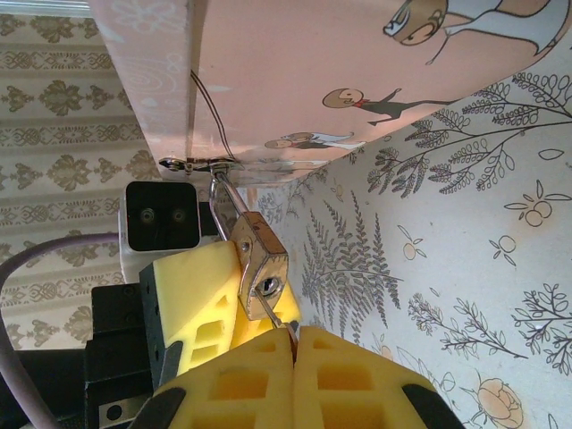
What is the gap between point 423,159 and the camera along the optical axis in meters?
0.14

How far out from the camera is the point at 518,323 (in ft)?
0.36

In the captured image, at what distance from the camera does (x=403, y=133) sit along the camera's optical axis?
15.4 centimetres

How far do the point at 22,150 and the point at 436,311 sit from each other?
2.436 feet

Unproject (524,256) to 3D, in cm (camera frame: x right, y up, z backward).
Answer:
(7.2, -1.3, -10.5)

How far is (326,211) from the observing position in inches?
9.68

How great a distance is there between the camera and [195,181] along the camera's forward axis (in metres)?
0.20

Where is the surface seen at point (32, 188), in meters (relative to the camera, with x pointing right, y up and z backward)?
(-0.465, 0.047, -0.627)

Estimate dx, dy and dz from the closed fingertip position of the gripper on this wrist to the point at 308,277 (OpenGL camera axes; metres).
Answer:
(0.016, -0.018, -0.206)

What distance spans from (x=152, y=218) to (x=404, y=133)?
0.14 m

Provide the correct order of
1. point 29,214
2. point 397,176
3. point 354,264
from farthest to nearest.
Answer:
1. point 29,214
2. point 354,264
3. point 397,176

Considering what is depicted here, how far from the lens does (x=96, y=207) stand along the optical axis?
65.4cm

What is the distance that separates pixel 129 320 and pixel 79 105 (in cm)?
64.0

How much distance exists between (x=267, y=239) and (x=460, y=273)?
0.07 metres

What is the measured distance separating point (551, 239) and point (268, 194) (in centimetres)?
32.0

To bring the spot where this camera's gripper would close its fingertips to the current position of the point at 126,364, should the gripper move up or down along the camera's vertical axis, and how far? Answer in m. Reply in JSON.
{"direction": "down", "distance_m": 0.033}

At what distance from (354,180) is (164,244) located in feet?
0.38

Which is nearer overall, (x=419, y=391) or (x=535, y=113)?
(x=419, y=391)

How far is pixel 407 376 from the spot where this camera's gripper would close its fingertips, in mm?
35

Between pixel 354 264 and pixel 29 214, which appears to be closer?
pixel 354 264

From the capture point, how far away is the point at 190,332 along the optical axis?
0.402 feet

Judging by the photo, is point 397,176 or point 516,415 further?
point 397,176

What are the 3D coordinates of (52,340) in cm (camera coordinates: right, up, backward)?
(-42.4, -22.7, -61.9)

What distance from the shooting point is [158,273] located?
13.3 cm

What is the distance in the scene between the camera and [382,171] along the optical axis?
0.568 feet

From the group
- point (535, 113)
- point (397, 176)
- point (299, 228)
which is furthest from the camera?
point (299, 228)

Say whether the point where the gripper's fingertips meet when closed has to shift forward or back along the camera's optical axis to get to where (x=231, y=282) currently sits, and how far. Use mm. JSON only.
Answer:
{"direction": "forward", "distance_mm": 27}
